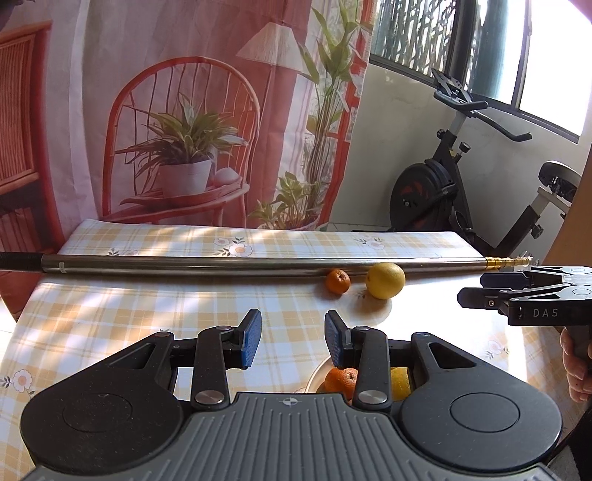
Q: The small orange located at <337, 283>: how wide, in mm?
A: 35
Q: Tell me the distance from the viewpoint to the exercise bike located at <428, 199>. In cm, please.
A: 119.7
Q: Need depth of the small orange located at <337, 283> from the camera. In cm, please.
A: 37.8
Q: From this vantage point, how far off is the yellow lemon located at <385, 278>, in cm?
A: 36.8
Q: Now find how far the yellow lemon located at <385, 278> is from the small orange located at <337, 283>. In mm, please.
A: 67
